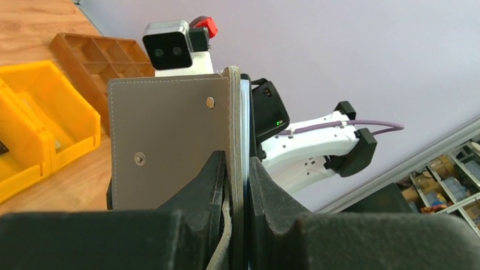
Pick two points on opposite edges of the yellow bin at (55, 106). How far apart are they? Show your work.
Actual size ~ 18.3 cm
Opposite edges: (24, 63), (83, 154)
Size in the image = sqrt((83 - 24)**2 + (154 - 63)**2) = 108 px
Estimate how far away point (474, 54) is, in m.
0.735
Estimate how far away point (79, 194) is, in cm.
53.1
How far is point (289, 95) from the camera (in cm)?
87.7
